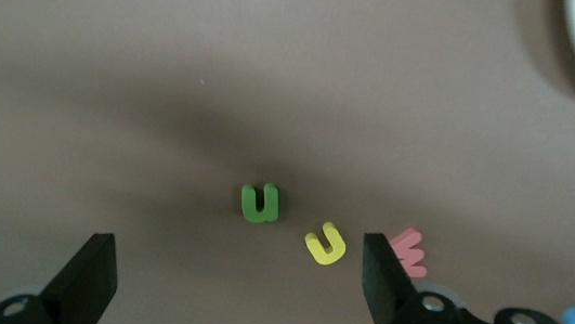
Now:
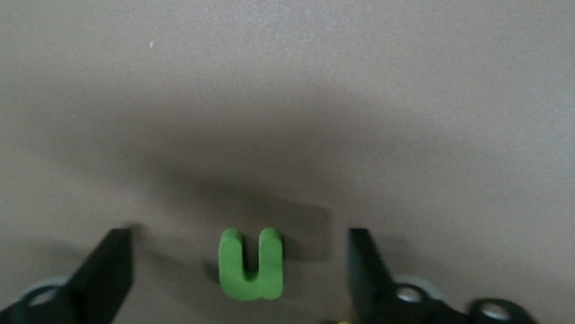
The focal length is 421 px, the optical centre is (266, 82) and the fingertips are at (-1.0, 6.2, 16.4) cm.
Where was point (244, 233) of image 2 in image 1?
[255, 186]
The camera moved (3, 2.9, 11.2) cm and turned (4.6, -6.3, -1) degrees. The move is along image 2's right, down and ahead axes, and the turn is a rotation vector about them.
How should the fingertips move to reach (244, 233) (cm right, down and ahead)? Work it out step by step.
In image 1: (255, 186)
Lens distortion: small
With the camera's turn undone = (255, 186) rotated by (-4.6, 6.3, 1) degrees = (300, 223)
Shift in x = 300 - 244 = 56 px
Pixels from centre = 300 - 266 = 34 px
Depth = (focal length · move right - pixels from centre · move ahead) / shift = (421 · 3 - 34 · 11.2) / 56 = (1263 - 380.8) / 56 = 882.2 / 56 = 15.8 cm
Right of the camera = (x - centre x) · depth / focal length = (244 - 266) · 15.8 / 421 = -0.8 cm
Down from the camera = (y - centre y) · depth / focal length = (233 - 82) · 15.8 / 421 = 5.7 cm
From the fingertips = (right, down, depth) - fingertips = (-0.8, 5.7, 15.8) - (-1.0, 6.2, 16.4) = (0.2, -0.5, -0.6) cm
Between the fingers? yes
